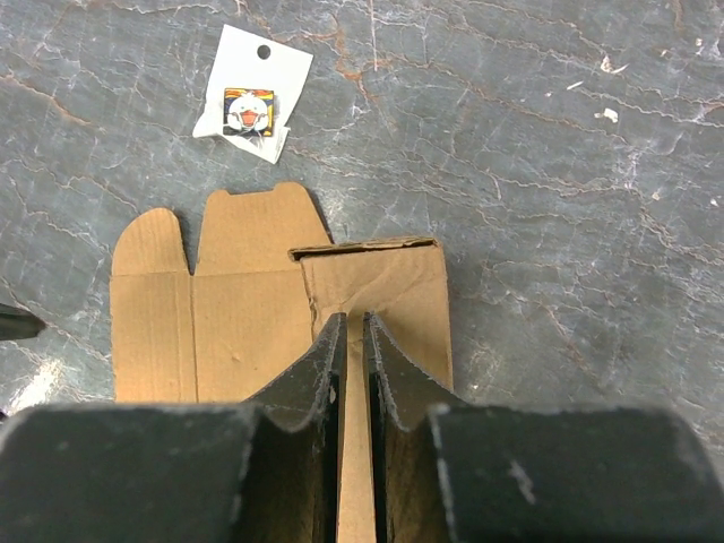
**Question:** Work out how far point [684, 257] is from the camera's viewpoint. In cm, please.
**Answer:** Roughly 21.2 cm.

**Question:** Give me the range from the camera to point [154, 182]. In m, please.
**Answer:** That's 0.262 m.

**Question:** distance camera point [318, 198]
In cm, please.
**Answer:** It's about 24.4 cm away.

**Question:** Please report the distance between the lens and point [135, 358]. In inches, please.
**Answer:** Somewhere near 10.1 in.

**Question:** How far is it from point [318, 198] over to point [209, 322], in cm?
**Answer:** Estimated: 9.4 cm.

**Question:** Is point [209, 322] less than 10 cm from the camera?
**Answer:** No

